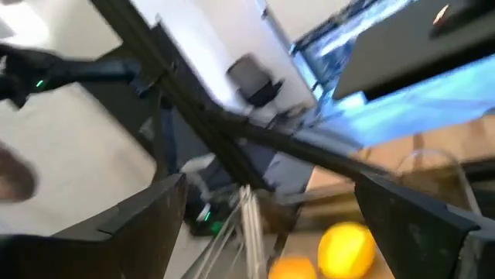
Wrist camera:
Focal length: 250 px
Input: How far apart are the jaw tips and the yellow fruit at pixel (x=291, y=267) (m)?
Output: approx 0.216 m
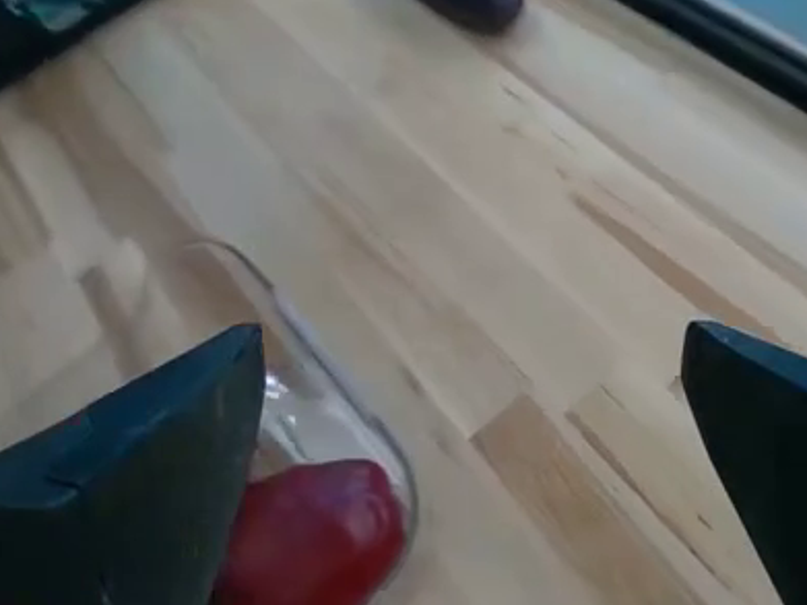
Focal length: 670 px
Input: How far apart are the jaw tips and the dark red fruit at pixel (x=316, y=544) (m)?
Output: approx 0.191 m
